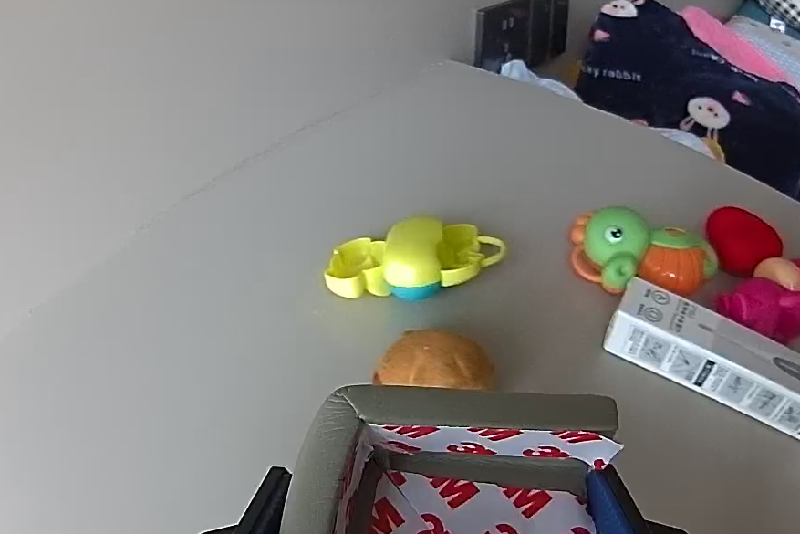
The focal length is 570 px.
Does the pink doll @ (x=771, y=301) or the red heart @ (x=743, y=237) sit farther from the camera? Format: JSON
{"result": "red heart"}

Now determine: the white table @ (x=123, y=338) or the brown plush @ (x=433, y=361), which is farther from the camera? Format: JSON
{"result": "white table"}

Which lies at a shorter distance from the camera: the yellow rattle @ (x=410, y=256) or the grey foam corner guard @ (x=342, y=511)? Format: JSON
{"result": "grey foam corner guard"}

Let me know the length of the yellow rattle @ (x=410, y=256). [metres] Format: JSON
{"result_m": 0.077}

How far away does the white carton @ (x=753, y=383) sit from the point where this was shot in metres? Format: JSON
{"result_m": 0.216}

